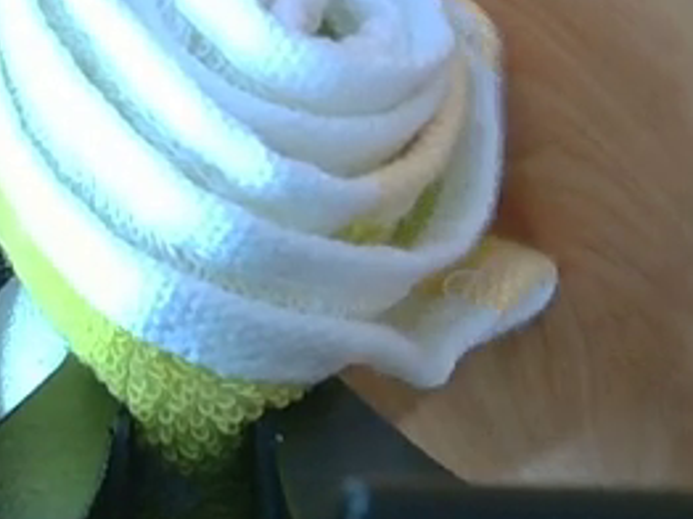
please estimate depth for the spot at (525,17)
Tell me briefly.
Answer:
Estimated at 12.6 cm.
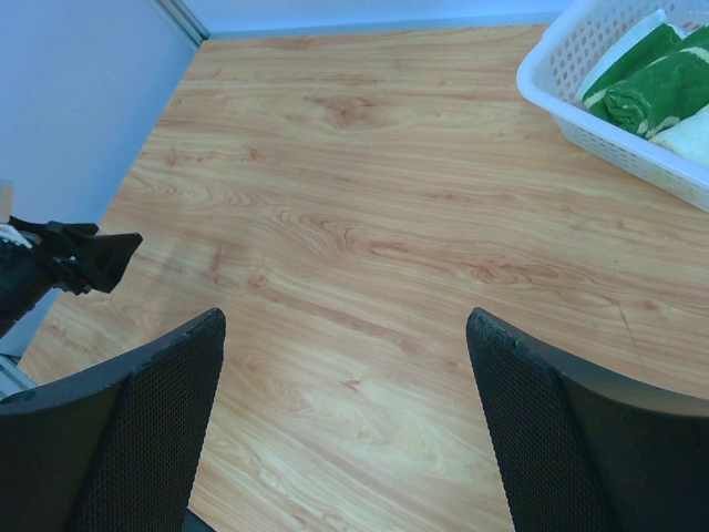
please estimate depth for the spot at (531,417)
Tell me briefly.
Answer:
Estimated at 10.0 cm.
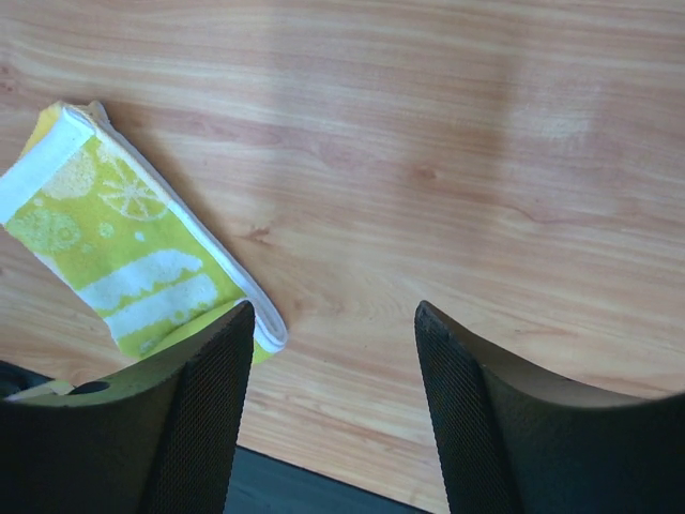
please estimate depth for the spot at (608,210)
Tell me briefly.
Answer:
Estimated at 19.4 cm.
